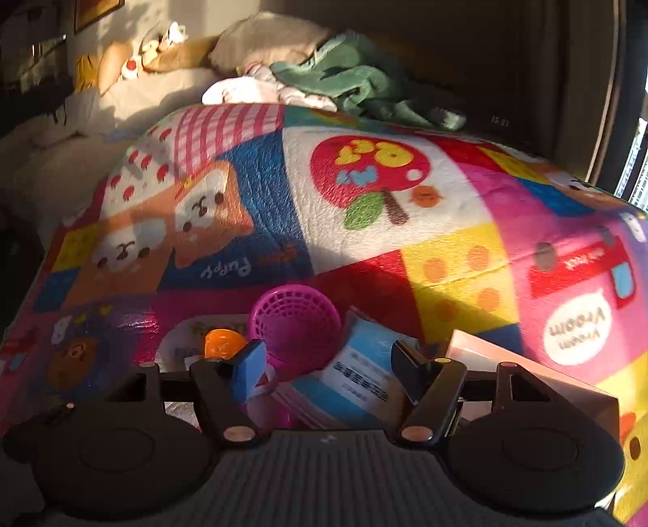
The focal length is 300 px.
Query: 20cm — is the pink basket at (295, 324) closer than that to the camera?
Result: no
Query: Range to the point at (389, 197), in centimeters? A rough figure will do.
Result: 29cm
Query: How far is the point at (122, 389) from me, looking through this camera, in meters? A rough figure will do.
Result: 0.07m
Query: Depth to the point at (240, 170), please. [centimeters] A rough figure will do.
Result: 37cm
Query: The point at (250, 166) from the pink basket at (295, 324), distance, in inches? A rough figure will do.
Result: 8in
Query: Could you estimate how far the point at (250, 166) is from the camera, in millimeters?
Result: 361mm
